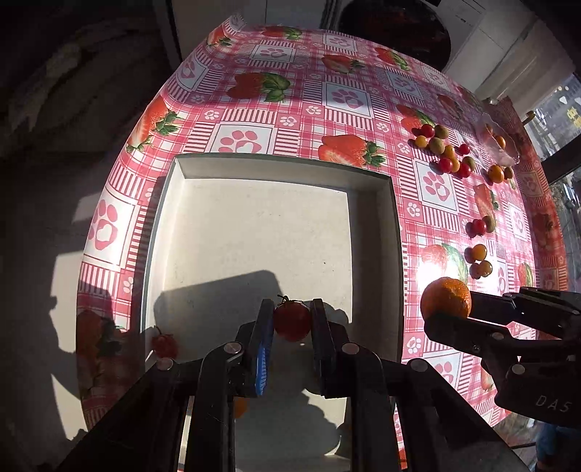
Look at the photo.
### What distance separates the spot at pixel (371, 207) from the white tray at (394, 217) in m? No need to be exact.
Around 0.04m

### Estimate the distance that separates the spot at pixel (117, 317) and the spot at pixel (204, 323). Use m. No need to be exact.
Around 0.09m

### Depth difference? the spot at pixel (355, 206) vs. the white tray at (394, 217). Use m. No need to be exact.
Around 0.03m

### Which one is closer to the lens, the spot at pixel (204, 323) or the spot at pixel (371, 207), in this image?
The spot at pixel (204, 323)

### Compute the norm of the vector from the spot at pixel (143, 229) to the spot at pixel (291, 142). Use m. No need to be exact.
Around 0.19m

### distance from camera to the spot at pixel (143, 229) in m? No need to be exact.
Around 0.19m

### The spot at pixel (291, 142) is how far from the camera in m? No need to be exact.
Around 0.24m

